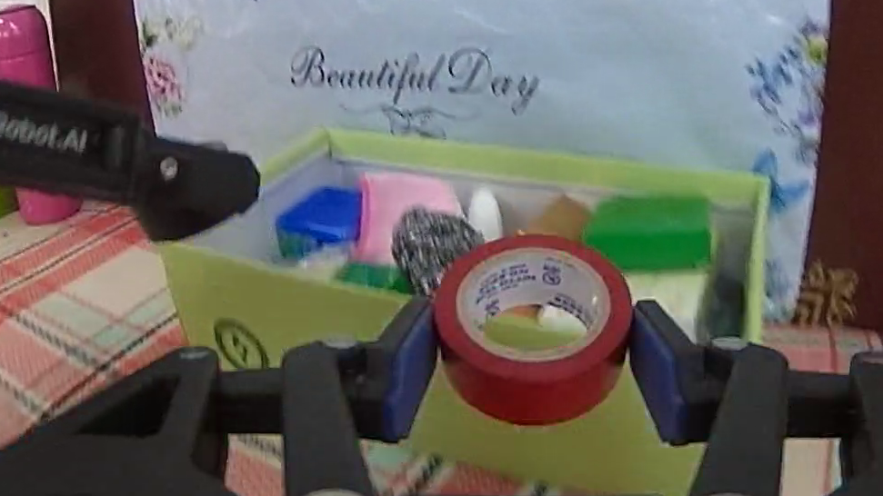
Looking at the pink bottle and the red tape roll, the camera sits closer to the red tape roll.
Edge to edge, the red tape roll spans 1.4 inches.
